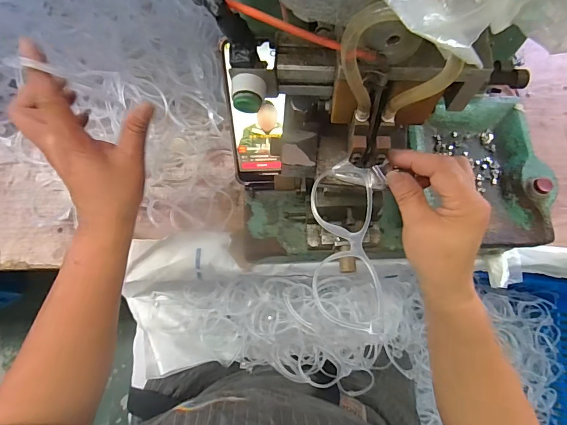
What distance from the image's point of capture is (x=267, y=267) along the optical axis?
47.6 cm

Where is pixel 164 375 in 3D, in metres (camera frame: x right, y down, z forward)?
(-0.173, 0.238, 0.550)

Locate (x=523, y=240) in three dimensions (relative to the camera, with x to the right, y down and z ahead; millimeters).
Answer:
(270, 32, 399)

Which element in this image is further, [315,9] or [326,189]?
[326,189]

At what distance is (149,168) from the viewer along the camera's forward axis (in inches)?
19.85

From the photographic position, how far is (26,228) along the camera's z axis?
51.0cm

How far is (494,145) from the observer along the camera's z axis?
0.445 meters

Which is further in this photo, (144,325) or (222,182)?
(144,325)

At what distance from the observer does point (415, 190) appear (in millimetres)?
280

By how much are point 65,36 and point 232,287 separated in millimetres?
389

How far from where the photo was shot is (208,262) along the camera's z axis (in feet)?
1.572

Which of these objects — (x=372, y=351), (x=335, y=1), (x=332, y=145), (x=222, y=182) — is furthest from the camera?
(x=372, y=351)

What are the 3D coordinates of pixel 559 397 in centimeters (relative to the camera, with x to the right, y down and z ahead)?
(61.8, 41.5, 78.9)

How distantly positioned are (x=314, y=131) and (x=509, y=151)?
279 millimetres

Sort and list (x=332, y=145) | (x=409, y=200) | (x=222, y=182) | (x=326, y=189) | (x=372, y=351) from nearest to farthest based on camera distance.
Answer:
(x=409, y=200) → (x=332, y=145) → (x=326, y=189) → (x=222, y=182) → (x=372, y=351)

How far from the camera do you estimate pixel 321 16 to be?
18.2cm

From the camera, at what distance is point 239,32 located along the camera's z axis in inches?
8.80

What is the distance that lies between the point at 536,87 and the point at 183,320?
2.142ft

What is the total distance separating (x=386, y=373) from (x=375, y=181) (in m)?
0.389

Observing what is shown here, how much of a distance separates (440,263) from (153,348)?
1.512ft

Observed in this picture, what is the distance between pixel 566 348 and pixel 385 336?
53.1cm

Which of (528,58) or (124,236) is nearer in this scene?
(124,236)

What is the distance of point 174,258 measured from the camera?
48.0 centimetres
